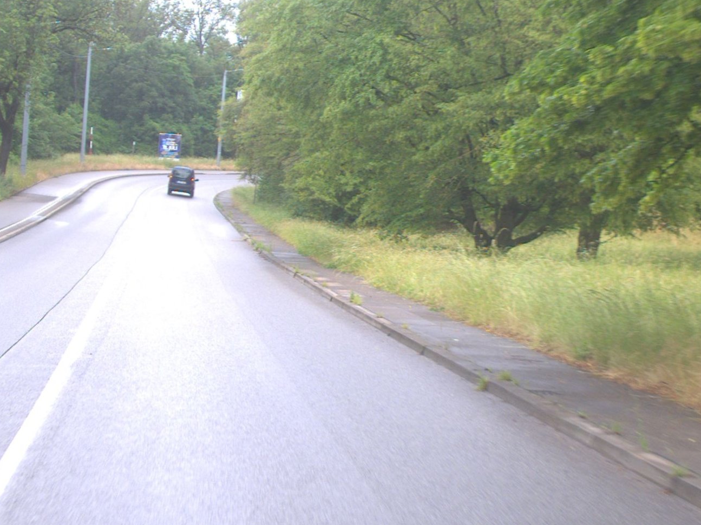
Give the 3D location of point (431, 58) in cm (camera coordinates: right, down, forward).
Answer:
(194, -485, 4438)

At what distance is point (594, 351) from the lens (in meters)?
19.2

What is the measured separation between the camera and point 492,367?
17553 millimetres

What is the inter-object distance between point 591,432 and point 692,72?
4414 millimetres

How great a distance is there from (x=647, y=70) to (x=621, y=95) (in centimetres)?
32

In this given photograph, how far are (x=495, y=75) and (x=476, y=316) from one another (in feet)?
68.4

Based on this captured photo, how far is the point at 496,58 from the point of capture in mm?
45491

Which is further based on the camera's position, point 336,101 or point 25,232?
point 25,232

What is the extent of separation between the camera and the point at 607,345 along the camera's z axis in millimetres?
18467

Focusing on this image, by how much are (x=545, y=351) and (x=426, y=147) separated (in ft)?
109

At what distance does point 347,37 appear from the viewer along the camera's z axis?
1888 inches

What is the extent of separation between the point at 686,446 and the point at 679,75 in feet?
13.1

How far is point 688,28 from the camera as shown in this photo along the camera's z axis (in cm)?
1397

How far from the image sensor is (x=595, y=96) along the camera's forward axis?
49.5ft

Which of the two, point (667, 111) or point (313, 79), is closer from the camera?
point (667, 111)

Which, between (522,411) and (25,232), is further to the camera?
(25,232)

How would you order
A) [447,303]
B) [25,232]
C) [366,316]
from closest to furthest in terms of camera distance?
[366,316]
[447,303]
[25,232]

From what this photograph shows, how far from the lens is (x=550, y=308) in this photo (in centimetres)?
2259

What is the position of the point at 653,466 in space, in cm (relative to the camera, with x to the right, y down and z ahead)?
(181, 122, 1113)

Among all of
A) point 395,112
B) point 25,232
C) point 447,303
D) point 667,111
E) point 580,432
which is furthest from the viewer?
point 25,232

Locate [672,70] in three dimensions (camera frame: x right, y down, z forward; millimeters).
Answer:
(2601, -1541, 14968)

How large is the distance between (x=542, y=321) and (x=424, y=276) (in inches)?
417

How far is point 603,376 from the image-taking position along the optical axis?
17.7 metres
